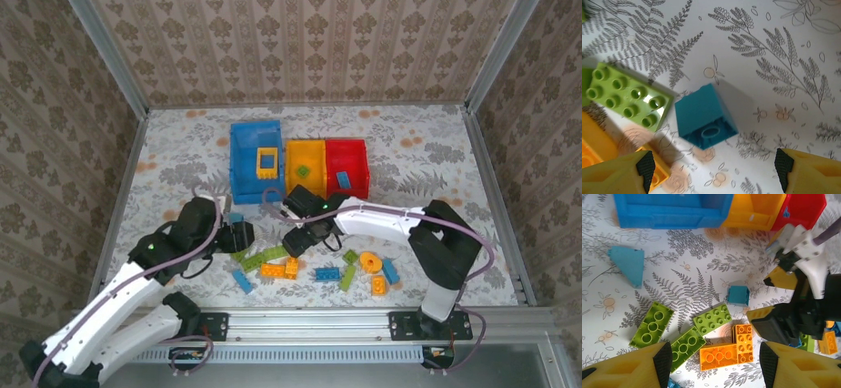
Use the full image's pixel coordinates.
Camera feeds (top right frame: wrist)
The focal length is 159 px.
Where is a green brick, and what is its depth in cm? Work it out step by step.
Location: (626, 94)
Endpoints: (592, 78), (665, 115)
Apparent size = sqrt((665 - 592)^2 + (115 - 78)^2) = 82 px
Real size: about 6.5 cm
Depth = focal length * real size / apparent size = 159 * 6.5 / 82 = 12.6 cm
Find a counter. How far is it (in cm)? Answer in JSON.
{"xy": [776, 48], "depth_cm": 11.4}
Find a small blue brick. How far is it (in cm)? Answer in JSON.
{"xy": [703, 119], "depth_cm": 9.6}
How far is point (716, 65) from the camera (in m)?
0.120
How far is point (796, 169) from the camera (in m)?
0.072
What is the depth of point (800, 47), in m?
0.112
